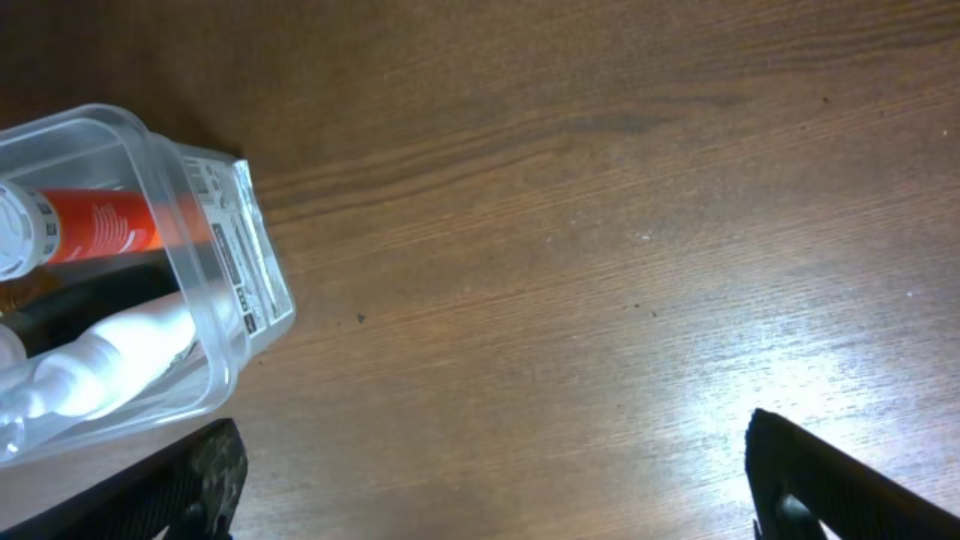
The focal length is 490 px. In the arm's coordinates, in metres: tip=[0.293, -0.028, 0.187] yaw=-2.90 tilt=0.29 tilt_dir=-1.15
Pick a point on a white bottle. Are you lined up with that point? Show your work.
White bottle: pixel (92, 375)
Where the gripper would land: (495, 280)
Gap right in the picture: about -0.158 m
Gap up in the picture: about -0.021 m
Picture right, in the arm's axes = (cos(yaw), sin(yaw)) = (cos(-2.90), sin(-2.90)) = (-0.971, -0.239)
Picture up, in the arm's axes = (-sin(yaw), cos(yaw)) = (0.239, -0.971)
Move = gap right * picture right + gap up * picture up = -0.158 * (-0.971, -0.239) + (-0.021) * (0.239, -0.971) = (0.148, 0.058) m
Goal = tip + move = (0.293, -0.028) + (0.148, 0.058) = (0.441, 0.030) m
Distance to move = sqrt(0.148^2 + 0.058^2) = 0.159 m
Lined up (within 0.02 m)? 0.159 >= 0.02, so no
